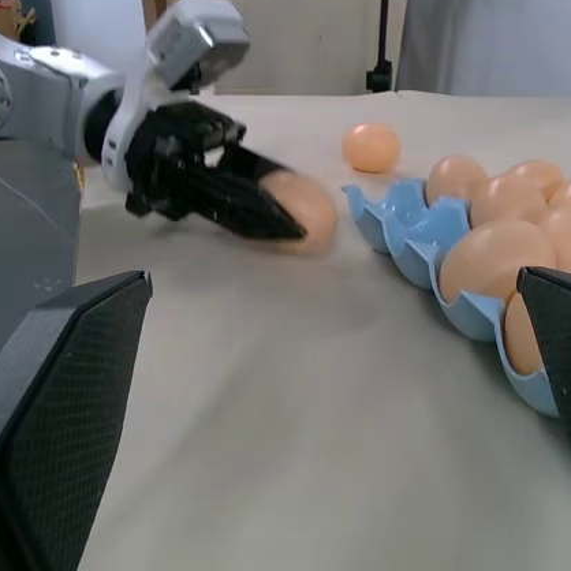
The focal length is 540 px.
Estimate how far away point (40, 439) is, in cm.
6.1
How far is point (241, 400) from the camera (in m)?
0.203
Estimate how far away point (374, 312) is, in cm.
26.2
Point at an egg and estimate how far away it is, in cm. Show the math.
Location: (485, 262)
Edge pixels: (444, 298), (539, 229)
Size in pixels = √((539 - 444)² + (298 - 229)²) = 117 px
Physical size ≈ 5.0 cm
Depth = focal length · physical size / size in pixels = 540 · 5.0 / 117 = 23.1 cm
